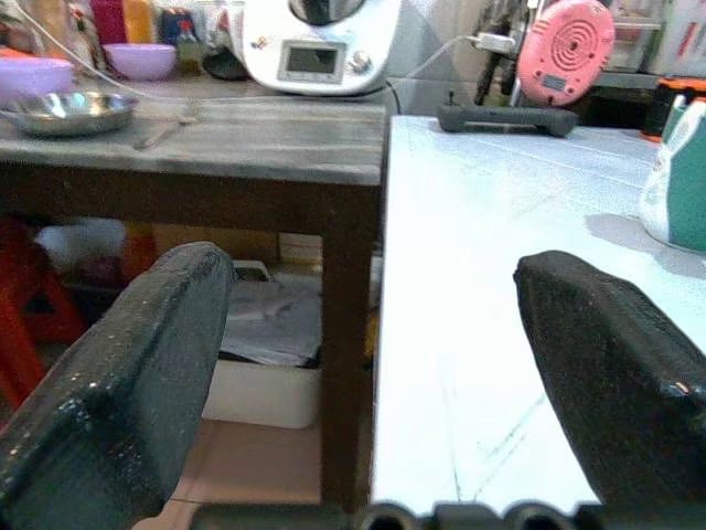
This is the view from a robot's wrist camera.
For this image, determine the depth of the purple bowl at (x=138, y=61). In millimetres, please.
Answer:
The depth is 908 mm.
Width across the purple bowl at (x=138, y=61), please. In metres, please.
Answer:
Maybe 0.072 m.
